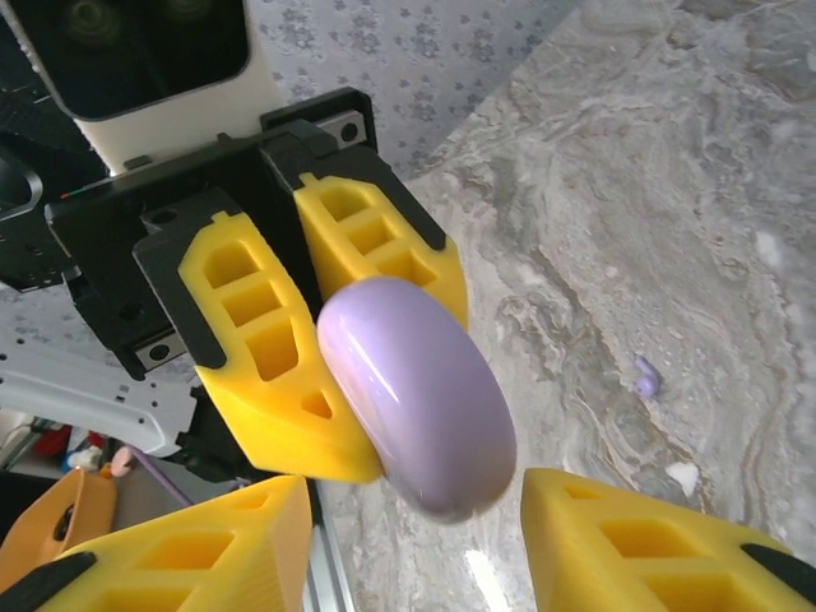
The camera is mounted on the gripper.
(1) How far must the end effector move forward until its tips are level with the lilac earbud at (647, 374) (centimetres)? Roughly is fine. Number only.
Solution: 24
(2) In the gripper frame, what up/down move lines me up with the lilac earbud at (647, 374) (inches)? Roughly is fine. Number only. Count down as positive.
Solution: 5
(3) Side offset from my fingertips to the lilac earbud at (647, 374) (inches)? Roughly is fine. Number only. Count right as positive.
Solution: 7
